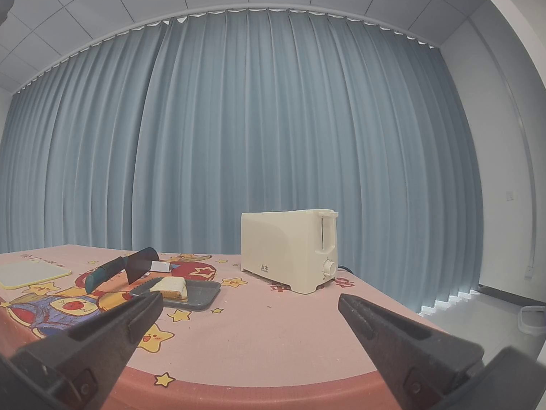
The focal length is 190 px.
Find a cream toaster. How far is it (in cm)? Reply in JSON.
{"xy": [289, 250], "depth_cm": 35.5}
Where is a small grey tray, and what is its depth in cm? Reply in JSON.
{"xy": [201, 294], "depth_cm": 32.3}
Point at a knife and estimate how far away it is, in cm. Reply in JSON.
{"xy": [119, 268], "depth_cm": 31.3}
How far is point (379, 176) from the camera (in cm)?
116.5
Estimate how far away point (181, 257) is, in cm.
61.6
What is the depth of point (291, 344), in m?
0.185
